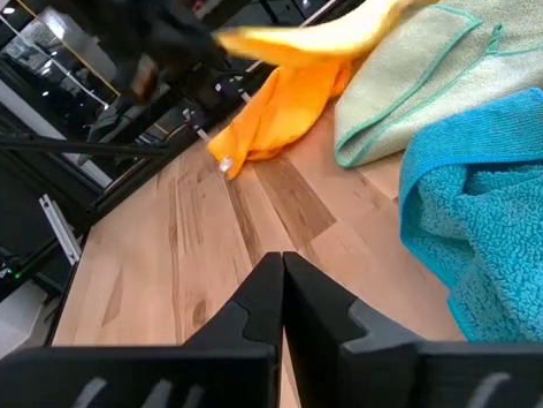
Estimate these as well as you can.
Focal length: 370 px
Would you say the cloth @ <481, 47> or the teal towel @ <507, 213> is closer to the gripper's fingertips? the teal towel
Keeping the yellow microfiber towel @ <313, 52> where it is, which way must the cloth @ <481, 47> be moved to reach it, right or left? left
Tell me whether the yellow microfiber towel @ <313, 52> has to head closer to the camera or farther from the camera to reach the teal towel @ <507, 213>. closer
